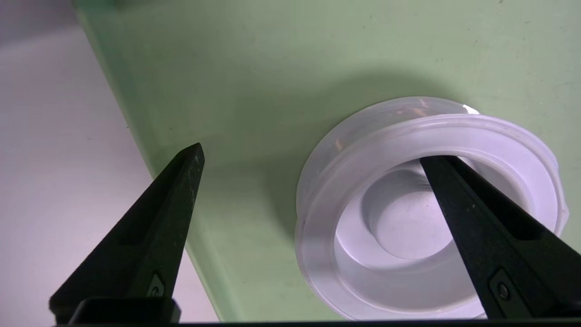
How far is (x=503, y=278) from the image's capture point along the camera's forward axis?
76 mm

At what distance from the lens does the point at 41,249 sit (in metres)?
0.162

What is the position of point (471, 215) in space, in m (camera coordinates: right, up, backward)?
(0.055, -0.015, -0.088)

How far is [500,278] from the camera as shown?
0.077 meters

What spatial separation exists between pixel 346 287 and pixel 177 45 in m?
0.118

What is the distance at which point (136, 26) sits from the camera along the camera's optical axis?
0.363 feet

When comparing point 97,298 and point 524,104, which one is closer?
point 97,298

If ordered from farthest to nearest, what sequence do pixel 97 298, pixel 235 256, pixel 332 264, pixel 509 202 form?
1. pixel 235 256
2. pixel 332 264
3. pixel 509 202
4. pixel 97 298

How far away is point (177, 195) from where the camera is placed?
0.092m

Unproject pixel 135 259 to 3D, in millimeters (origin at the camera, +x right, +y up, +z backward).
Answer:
(-37, -22, -70)

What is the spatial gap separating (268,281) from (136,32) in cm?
13.6

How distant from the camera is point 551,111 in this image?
12.2 centimetres

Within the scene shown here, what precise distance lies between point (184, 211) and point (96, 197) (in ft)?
0.253

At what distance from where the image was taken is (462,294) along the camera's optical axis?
0.428 ft

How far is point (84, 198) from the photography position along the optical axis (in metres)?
0.147

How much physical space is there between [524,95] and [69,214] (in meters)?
0.221

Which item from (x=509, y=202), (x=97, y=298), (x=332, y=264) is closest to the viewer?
(x=97, y=298)

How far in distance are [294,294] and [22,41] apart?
17.4cm

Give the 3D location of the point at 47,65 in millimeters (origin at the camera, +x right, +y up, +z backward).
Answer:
(-101, 42, -121)

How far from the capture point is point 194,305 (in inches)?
6.94

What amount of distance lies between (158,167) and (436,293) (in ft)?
0.463

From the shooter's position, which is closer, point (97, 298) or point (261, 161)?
point (97, 298)
